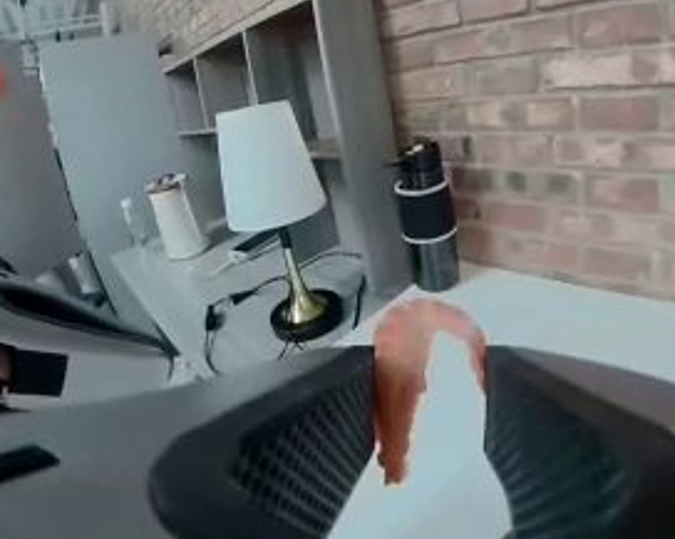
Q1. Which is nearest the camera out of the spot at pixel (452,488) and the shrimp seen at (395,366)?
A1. shrimp seen at (395,366)

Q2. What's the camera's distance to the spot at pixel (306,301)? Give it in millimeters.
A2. 674

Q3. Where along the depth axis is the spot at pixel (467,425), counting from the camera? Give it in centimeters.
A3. 39.9

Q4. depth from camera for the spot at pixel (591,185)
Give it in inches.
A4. 17.4

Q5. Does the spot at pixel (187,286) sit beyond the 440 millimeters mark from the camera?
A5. Yes

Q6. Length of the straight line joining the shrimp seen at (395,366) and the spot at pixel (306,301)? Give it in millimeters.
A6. 556

